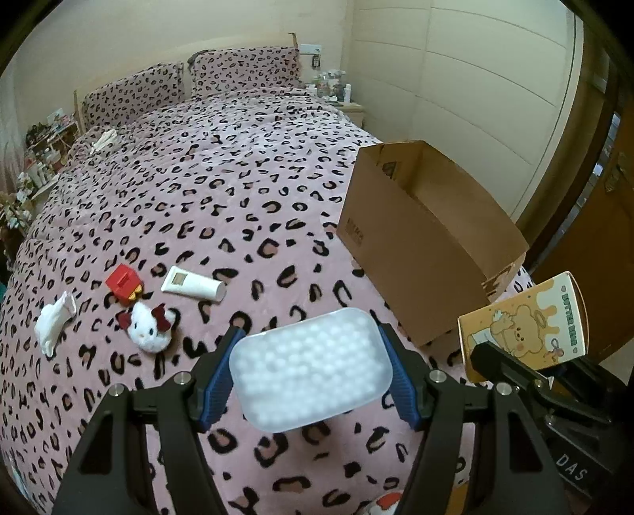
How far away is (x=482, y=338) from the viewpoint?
0.366 ft

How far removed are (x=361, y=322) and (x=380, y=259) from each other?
237mm

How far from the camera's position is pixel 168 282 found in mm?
328

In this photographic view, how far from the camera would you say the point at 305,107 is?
2.985 feet

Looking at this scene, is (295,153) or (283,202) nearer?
(283,202)

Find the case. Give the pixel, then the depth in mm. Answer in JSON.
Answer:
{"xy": [311, 367], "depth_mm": 86}

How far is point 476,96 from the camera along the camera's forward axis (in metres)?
0.701

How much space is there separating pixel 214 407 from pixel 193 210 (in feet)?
1.512

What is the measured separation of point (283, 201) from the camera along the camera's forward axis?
0.466 metres

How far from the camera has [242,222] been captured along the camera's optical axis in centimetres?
42.6

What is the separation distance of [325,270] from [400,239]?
0.134 meters

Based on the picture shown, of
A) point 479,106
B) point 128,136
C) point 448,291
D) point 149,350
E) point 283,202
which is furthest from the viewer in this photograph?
point 128,136

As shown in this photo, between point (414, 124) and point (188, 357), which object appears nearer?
point (188, 357)

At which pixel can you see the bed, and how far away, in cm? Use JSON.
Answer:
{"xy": [238, 178], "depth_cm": 52.7}

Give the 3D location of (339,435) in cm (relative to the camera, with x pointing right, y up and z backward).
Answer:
(3.5, -20.5, -23.7)

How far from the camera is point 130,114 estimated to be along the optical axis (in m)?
1.007

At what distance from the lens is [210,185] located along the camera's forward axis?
508 millimetres

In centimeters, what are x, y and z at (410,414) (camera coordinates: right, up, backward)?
(3.4, -5.0, -6.5)
